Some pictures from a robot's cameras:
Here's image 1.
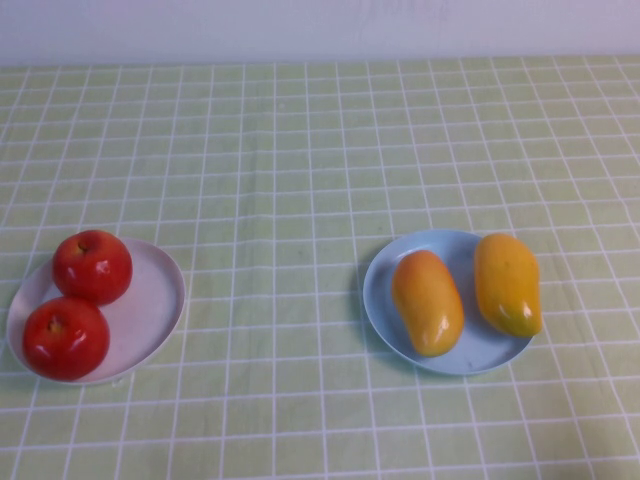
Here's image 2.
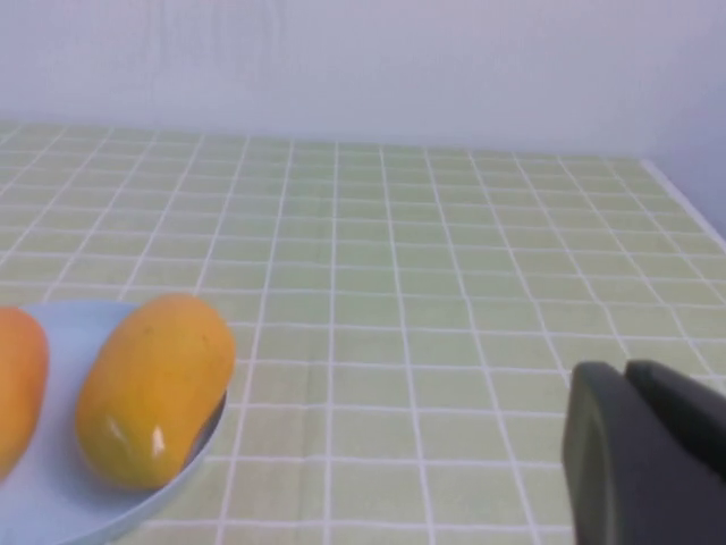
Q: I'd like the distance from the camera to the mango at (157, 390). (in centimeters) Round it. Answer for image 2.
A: 33 cm
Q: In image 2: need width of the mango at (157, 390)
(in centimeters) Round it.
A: 7 cm
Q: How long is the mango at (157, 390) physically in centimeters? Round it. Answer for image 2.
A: 10 cm
